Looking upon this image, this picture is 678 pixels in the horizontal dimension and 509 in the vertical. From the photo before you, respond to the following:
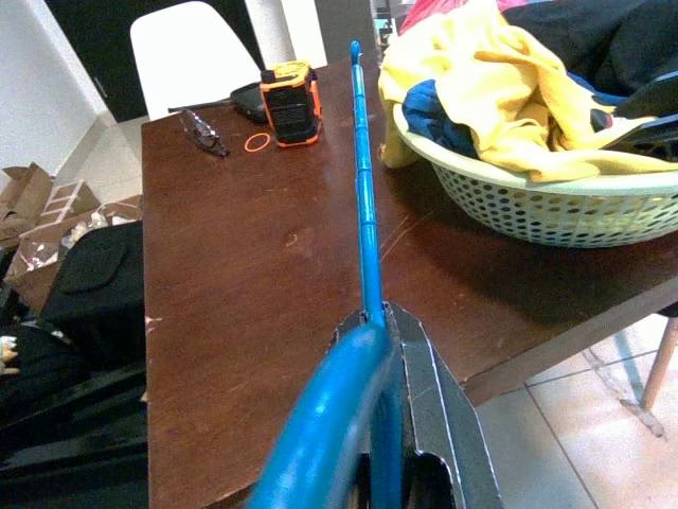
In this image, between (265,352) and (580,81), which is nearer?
(265,352)

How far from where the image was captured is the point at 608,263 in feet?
0.974

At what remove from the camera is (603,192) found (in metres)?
0.230

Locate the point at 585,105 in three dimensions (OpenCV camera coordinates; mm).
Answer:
(150, -91, 265)

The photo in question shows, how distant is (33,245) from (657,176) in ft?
4.774

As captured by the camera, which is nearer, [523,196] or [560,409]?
[523,196]

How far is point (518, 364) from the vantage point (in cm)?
27.3

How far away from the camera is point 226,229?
41.7 centimetres

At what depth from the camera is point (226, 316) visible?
329mm

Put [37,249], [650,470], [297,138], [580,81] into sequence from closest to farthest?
[580,81] → [297,138] → [650,470] → [37,249]

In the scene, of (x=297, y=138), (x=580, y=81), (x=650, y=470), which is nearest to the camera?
(x=580, y=81)

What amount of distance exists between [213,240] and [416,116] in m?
0.220

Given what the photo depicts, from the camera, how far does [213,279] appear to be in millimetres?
364

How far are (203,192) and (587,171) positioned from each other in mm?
379

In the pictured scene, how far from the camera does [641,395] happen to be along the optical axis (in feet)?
2.683

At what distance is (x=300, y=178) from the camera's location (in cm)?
45.9

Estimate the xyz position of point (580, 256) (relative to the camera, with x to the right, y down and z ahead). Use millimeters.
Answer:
(170, 3, 307)

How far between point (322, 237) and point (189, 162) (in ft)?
0.856

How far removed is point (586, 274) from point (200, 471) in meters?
0.277

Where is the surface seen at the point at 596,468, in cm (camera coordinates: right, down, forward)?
(45.9, 39.1, 76.9)

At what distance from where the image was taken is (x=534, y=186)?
24.5 centimetres

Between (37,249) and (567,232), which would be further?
(37,249)

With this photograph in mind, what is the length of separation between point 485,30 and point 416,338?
331mm
